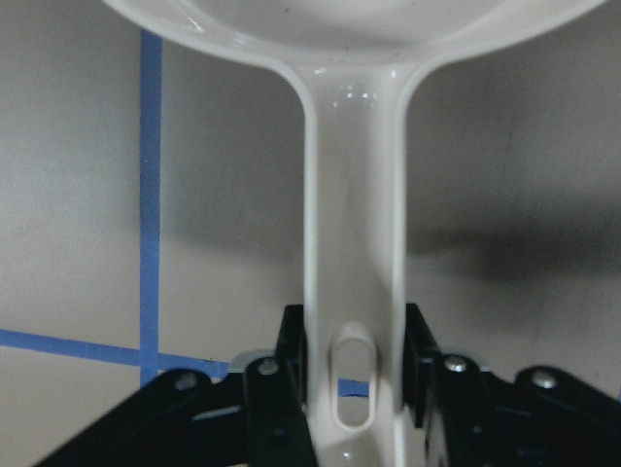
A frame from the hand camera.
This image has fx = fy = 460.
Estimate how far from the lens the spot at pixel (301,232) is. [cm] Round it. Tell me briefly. Roughly 21 centimetres from the viewpoint.
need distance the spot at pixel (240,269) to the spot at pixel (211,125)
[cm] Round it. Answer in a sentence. That's roughly 7 centimetres.
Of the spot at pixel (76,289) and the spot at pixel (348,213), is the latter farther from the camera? no
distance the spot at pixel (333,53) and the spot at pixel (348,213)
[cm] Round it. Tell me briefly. approx 7 centimetres
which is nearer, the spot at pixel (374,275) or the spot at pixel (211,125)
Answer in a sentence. It's the spot at pixel (374,275).
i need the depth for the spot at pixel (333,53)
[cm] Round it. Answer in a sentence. I'd say 19 centimetres.
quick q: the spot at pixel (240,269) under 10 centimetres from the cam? no
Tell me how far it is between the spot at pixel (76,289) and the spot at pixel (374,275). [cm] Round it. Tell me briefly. Roughly 16 centimetres.
